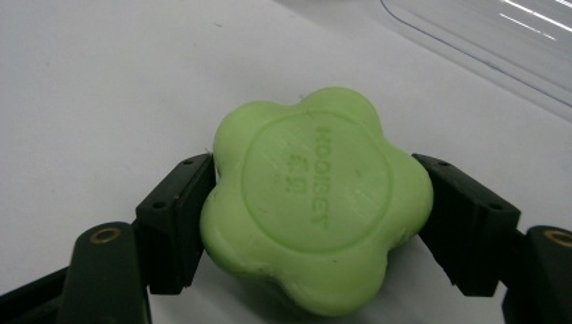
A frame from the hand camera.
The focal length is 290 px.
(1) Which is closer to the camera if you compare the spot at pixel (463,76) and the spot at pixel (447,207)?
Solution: The spot at pixel (447,207).
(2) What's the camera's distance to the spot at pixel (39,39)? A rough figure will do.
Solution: ~131 mm.
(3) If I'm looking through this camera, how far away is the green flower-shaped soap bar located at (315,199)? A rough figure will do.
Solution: ~66 mm.
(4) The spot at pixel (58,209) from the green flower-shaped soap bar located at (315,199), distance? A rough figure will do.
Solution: ~98 mm.
